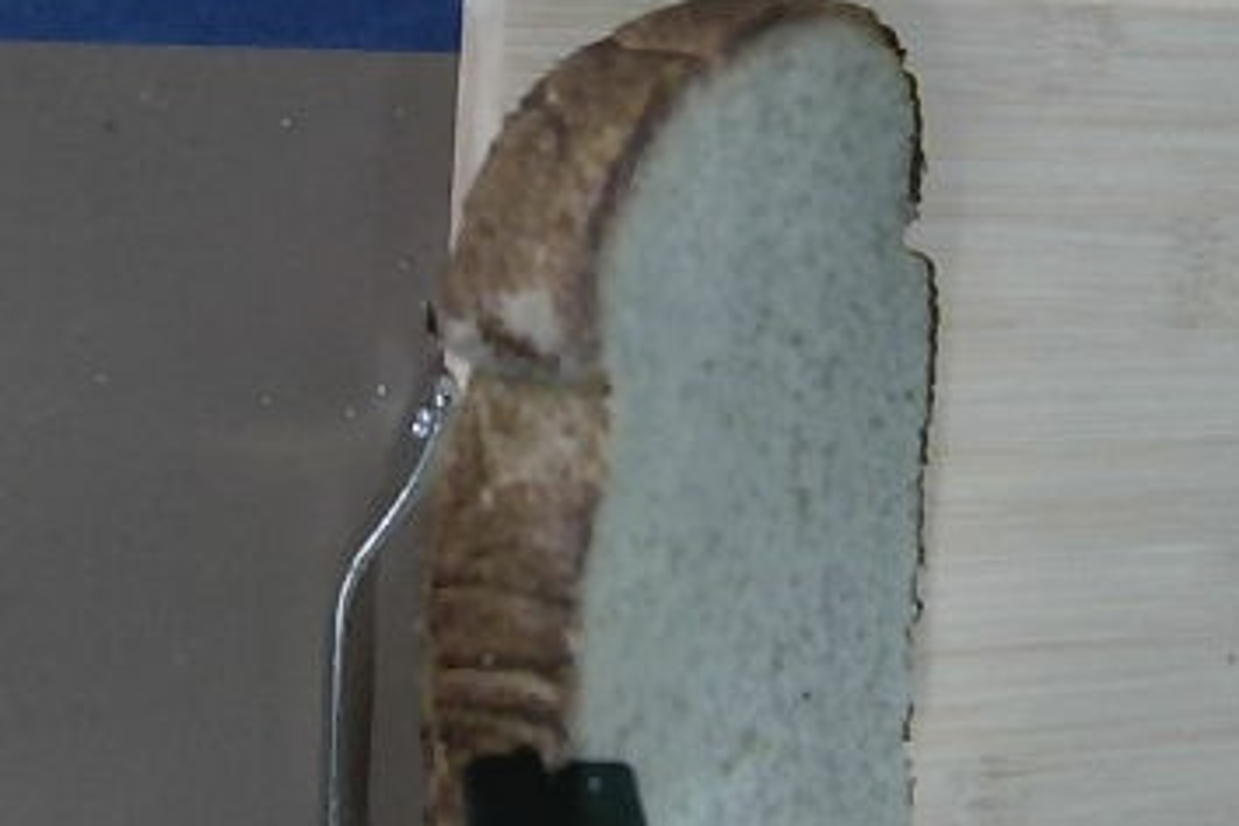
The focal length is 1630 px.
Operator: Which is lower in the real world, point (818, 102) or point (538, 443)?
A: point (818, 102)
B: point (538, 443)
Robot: A
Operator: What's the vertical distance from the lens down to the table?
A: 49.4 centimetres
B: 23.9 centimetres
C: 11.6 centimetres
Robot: B
